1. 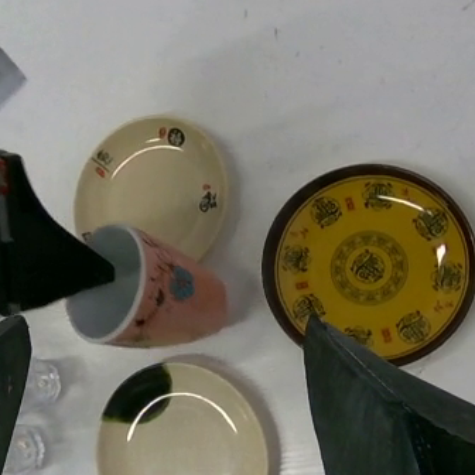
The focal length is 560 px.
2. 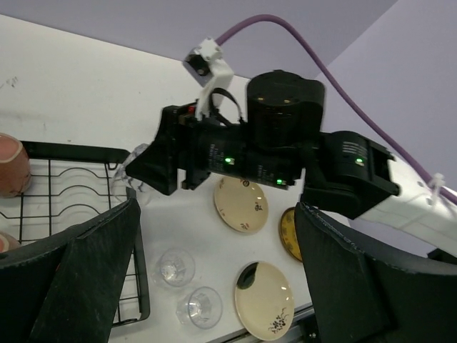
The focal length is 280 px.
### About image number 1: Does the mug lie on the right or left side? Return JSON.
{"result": "left"}

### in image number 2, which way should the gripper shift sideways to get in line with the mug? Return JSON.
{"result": "left"}

